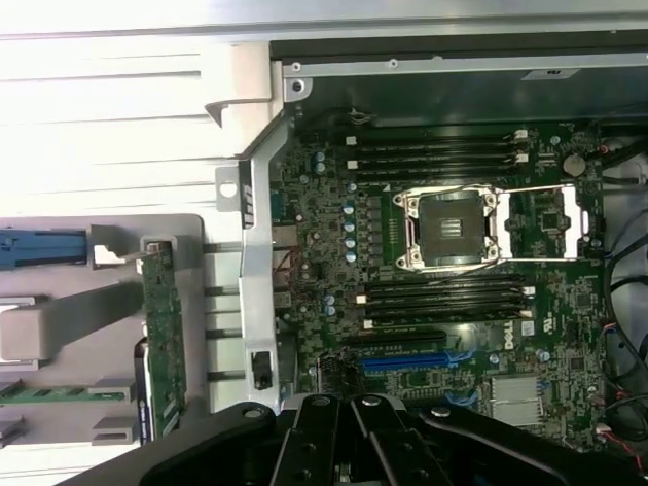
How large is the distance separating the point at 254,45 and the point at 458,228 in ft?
0.774

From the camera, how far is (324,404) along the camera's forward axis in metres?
0.108

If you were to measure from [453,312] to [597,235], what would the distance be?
0.492ft

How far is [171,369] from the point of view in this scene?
0.324 meters

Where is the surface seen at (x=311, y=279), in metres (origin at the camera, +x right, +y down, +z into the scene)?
(-0.011, 0.032, 0.355)

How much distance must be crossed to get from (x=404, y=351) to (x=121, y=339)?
0.258 m

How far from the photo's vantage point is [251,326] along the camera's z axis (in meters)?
0.208

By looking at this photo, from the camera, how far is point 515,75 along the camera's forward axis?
0.230 metres

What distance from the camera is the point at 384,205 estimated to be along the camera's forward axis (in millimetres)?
359

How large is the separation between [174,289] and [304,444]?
0.280 m

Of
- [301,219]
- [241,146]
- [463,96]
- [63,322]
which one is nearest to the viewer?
[241,146]

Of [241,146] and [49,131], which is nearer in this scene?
[241,146]

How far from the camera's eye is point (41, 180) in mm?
368

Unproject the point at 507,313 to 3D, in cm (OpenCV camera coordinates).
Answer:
(16.1, 6.2, 35.4)

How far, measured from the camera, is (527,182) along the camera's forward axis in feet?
1.191

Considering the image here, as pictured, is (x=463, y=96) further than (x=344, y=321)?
No

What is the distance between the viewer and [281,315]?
1.159 feet

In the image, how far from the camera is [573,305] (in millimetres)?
368

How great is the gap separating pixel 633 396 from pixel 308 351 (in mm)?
296

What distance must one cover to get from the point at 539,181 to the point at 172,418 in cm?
37.5

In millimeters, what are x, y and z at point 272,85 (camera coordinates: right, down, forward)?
(-27, -80, 207)

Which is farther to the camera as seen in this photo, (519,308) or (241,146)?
(519,308)

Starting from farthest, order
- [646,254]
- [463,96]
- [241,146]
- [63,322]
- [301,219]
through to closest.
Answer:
[646,254]
[301,219]
[463,96]
[63,322]
[241,146]
